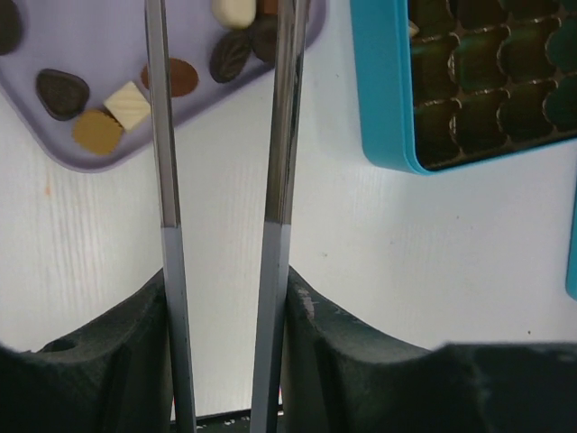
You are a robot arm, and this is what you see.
Which gripper side, left or right, should face the chocolate at (62, 92) for a sideways push, as the camera sees it?
Left.

If the image were mistakenly rotated a full 360 degrees, which side of centre would the chocolate at (62, 92) land on, right or left?
Left.

